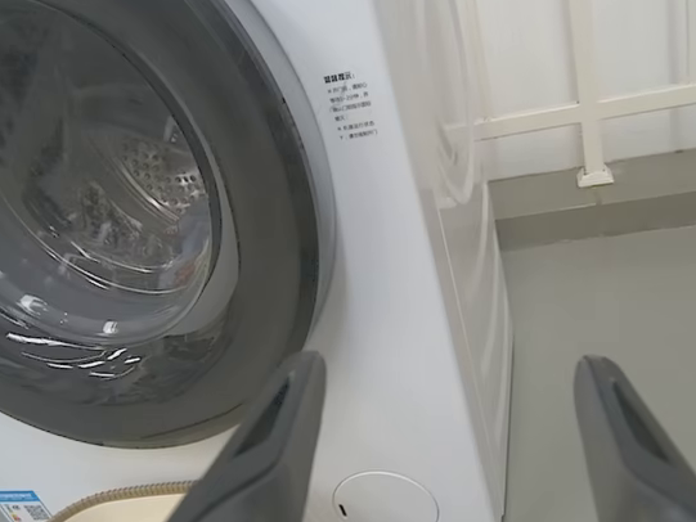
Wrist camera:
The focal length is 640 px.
point x=695, y=282 or point x=257, y=162 in front = point x=257, y=162
line length point x=137, y=363 to point x=274, y=331 (cm) = 16
lens-to-point x=274, y=331 distance (cm) = 48
distance between point x=695, y=282 and point x=587, y=319 (cm) = 20
point x=137, y=363 depth from viewpoint (cm) = 57
distance camera to point x=50, y=250 (cm) = 65
which nearer point x=587, y=319 or point x=246, y=341 = point x=246, y=341
